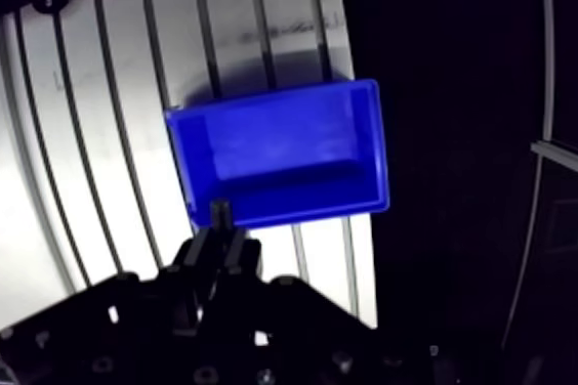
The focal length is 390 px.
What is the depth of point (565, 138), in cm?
126.7
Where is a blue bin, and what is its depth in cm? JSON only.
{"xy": [280, 150], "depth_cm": 36.2}
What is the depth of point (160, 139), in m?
0.354
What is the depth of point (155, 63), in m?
0.332
